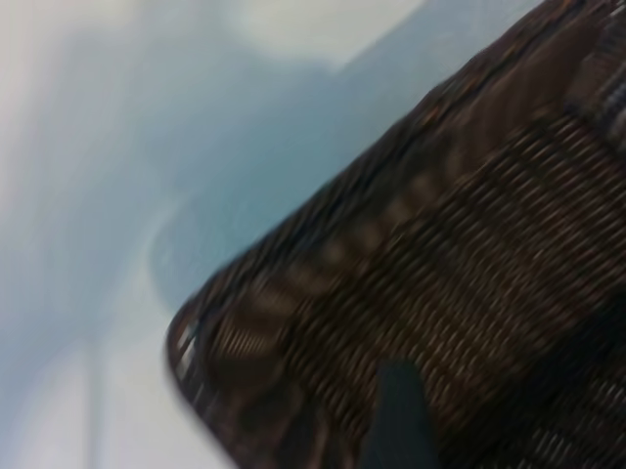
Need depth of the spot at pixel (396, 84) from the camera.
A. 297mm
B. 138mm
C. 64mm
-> A
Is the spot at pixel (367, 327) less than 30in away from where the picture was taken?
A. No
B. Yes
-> B
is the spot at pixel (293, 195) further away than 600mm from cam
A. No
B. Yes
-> A
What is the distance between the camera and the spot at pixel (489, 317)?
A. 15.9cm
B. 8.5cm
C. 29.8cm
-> C
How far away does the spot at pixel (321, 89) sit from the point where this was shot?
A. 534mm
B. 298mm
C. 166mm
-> B
